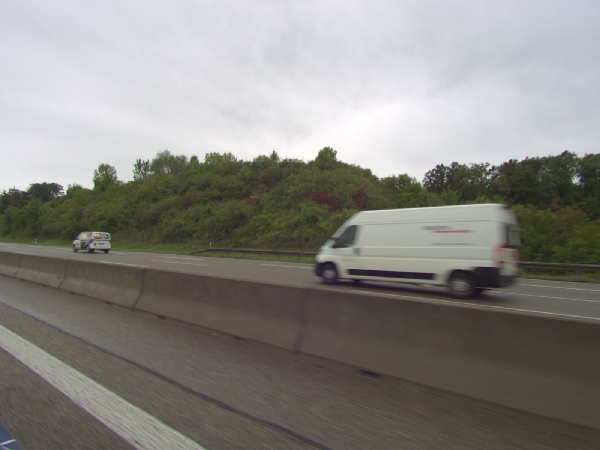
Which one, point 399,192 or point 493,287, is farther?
point 399,192

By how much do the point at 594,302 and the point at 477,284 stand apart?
2.26 m

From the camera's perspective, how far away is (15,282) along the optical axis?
10725 millimetres

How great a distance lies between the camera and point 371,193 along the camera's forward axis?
39511 millimetres

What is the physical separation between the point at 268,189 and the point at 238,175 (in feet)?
19.3

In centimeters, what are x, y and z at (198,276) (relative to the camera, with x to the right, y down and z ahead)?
(-378, 188, 1370)

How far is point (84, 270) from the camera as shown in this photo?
885 centimetres

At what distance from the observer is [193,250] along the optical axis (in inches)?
1580

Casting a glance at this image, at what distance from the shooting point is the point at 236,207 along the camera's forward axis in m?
41.5

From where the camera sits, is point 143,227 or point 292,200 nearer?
point 292,200

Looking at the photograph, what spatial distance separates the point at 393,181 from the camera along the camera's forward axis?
42539mm

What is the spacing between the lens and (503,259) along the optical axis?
9.51 m

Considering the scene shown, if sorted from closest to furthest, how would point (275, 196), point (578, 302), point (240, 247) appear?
point (578, 302) → point (240, 247) → point (275, 196)

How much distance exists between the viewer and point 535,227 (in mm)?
9152

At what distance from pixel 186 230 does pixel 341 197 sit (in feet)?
61.1

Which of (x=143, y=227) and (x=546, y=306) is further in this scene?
(x=143, y=227)

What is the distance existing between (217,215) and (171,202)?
12685 mm

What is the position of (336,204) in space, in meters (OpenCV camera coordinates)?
(3.59, -2.03, 38.14)

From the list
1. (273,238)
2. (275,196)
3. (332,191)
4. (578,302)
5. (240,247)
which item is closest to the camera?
(578,302)

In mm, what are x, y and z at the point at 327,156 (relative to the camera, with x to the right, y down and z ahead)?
(3592, -8864, 50395)

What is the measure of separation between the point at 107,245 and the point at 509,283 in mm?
30715

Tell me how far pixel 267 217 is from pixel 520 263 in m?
30.4

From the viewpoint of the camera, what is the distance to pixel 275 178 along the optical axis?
49.3 meters
